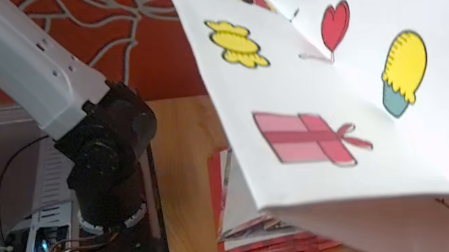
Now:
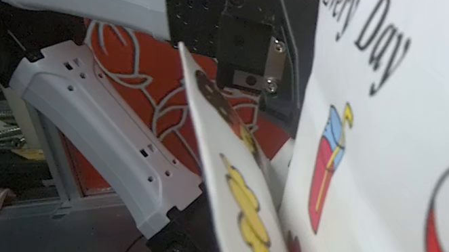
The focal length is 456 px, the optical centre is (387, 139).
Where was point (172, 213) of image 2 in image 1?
[87, 106]
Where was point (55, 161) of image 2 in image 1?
out of view
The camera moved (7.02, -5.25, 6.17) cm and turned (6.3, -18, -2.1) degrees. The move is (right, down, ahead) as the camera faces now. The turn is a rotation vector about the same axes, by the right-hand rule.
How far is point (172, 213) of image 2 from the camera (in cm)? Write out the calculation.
Same point in image 1: (87, 106)
Lens distortion: small, but non-square pixels can throw off triangulation
Estimated depth ~ 45.8 cm
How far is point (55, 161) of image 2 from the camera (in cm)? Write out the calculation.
Same point in image 1: out of view, so can't triangulate
Estimated depth ~ 71.6 cm
